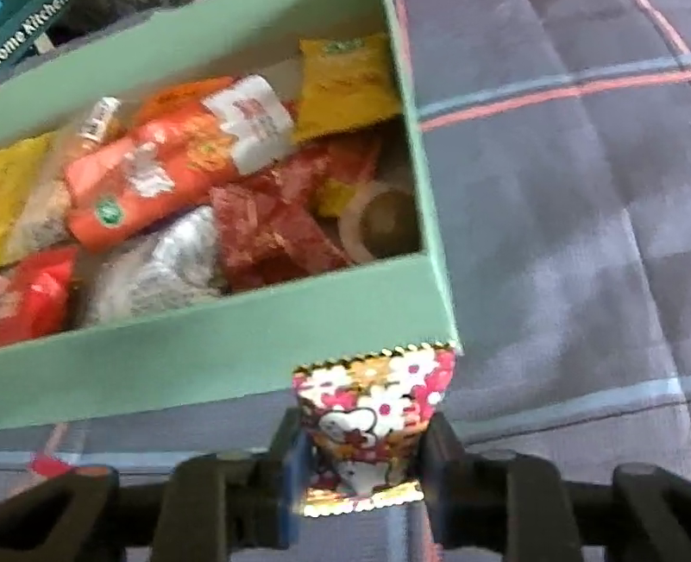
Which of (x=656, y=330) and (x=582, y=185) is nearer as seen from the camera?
(x=656, y=330)

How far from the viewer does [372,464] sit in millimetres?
130

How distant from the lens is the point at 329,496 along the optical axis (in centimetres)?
13.4

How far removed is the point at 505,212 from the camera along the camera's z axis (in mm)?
263

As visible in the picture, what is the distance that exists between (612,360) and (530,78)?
170 millimetres

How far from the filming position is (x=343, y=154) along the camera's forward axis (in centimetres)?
28.8

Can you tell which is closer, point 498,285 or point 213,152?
point 498,285

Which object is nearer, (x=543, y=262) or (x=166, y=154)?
(x=543, y=262)

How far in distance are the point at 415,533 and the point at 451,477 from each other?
0.367 feet

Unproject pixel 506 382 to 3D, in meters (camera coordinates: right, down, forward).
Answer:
(0.056, 0.035, 0.217)

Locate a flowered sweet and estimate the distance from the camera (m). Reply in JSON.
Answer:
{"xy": [373, 426], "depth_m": 0.126}

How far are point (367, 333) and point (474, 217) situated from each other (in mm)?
82

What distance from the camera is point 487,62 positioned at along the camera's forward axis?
1.094 feet

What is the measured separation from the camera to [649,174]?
251 millimetres

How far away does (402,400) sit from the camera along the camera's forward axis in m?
0.124

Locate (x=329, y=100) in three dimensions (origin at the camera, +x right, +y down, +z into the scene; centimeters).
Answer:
(-0.8, -8.5, 29.3)

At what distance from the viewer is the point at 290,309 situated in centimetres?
20.6

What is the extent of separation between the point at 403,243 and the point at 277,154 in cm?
8.3
